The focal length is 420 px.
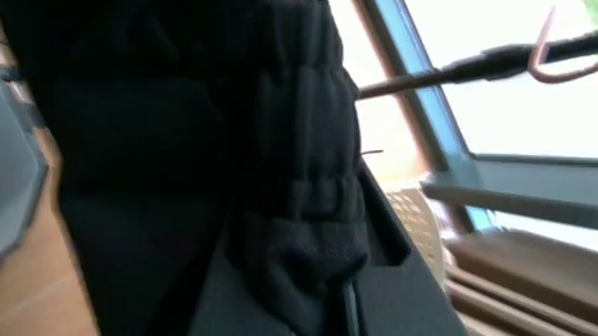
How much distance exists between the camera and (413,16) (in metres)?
1.263

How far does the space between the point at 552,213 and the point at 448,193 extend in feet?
1.112

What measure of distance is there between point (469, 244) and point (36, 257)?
1209 millimetres

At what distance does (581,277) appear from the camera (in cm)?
97.7

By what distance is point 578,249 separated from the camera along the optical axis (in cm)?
104.1

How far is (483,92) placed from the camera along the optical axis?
122.4cm

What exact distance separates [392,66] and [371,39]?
109mm

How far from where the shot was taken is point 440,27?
121.3cm

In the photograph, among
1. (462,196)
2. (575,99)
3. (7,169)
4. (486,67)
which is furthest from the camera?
(462,196)

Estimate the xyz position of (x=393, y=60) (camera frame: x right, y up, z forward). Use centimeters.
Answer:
(28.9, 33.3, 129.2)

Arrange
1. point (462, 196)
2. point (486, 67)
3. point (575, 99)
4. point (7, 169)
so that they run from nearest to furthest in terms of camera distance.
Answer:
point (486, 67), point (7, 169), point (575, 99), point (462, 196)

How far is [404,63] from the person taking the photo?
127.0 cm

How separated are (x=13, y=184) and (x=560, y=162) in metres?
1.233

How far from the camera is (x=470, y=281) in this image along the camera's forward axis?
123.1 cm

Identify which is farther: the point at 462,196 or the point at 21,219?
the point at 462,196

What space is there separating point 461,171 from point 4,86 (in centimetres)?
121.6

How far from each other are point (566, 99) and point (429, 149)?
45.1cm

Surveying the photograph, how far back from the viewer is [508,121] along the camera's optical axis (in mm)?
1192

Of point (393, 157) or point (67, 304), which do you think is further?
point (393, 157)

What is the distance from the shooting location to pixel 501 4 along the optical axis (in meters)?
1.011

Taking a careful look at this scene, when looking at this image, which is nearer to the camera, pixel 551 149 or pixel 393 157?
pixel 551 149

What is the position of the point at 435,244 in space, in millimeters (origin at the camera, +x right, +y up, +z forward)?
(331, -186, 1040)

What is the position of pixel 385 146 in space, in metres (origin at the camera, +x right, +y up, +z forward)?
(0.269, 0.068, 1.325)
